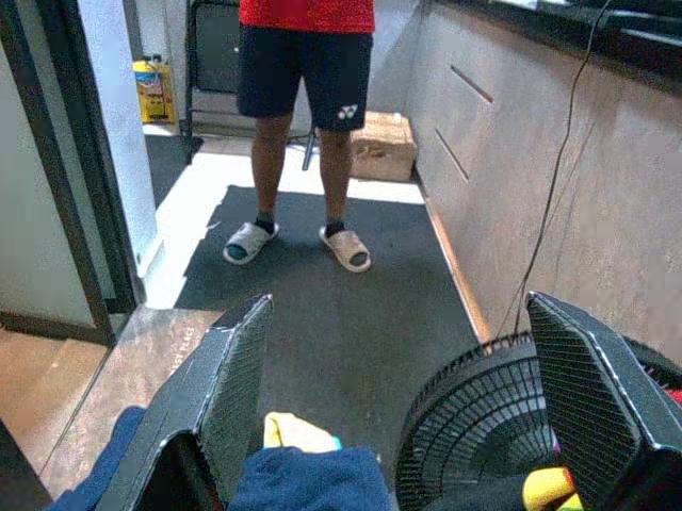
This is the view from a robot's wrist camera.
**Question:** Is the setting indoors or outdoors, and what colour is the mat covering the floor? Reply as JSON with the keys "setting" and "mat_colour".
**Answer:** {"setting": "indoors", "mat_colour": "dark grey"}

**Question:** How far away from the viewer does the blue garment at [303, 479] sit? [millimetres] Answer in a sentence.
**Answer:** The depth of the blue garment at [303, 479] is 341 mm.

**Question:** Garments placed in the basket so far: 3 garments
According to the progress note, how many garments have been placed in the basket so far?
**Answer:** So far, 3 garments have been placed in the basket.

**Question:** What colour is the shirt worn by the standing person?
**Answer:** The shirt is red.

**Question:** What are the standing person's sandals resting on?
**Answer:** The dark floor mat

